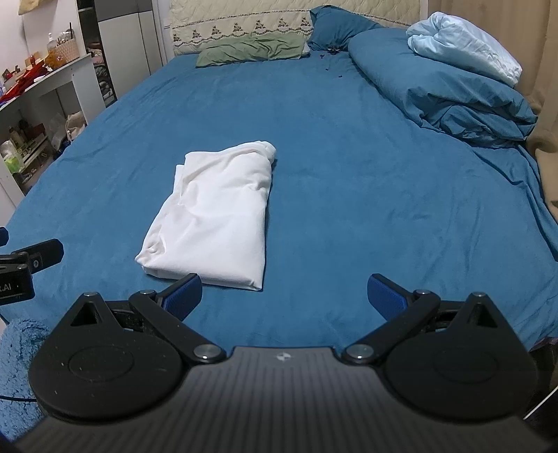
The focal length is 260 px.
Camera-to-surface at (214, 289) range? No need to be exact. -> ~300 mm
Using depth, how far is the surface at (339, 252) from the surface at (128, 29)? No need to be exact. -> ~1685 mm
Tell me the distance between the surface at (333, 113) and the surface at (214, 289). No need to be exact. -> ~599 mm
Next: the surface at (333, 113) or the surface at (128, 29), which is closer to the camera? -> The surface at (333, 113)
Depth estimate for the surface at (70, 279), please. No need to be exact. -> ~292 mm
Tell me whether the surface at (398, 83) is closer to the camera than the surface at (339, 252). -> No
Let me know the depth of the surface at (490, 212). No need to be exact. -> ~363 mm
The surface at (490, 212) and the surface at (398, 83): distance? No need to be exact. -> ~459 mm
